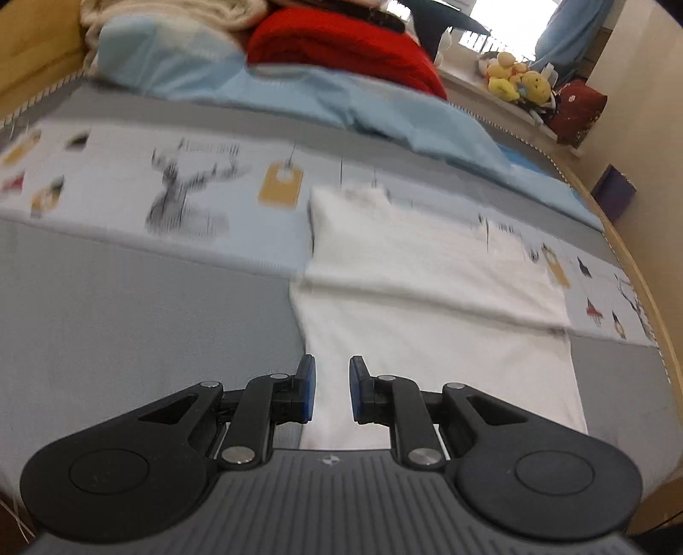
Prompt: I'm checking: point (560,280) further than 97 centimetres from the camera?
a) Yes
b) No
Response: b)

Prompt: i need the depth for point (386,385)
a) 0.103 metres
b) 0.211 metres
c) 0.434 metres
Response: a)

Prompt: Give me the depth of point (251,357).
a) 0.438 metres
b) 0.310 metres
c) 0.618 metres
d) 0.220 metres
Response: b)

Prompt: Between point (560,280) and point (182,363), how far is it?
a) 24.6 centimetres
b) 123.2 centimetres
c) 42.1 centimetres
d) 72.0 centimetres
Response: d)

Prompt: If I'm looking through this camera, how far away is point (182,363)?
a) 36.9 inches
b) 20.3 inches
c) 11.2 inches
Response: c)

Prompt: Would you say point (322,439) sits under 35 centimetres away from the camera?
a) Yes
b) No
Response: a)

